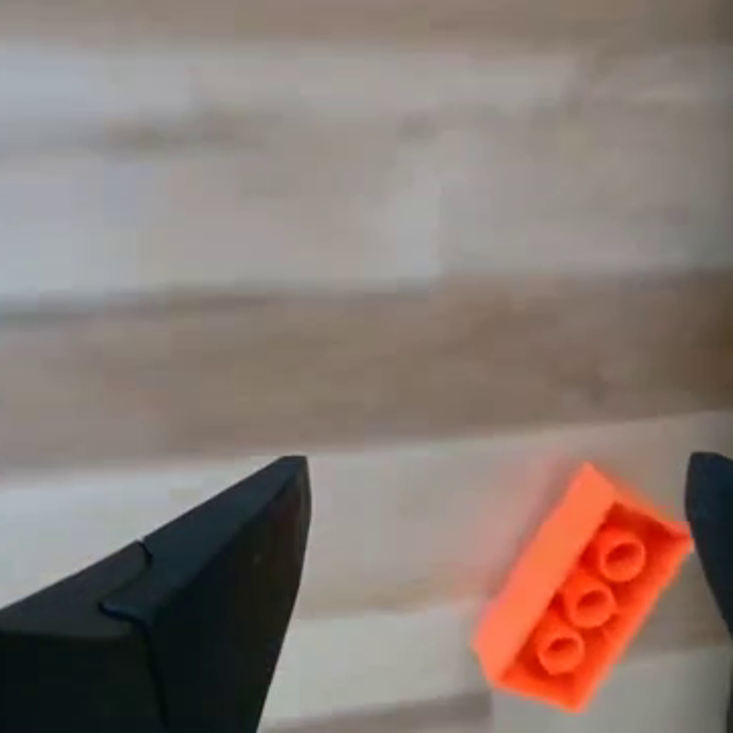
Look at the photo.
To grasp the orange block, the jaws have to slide right.
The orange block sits nineteen centimetres from the camera.
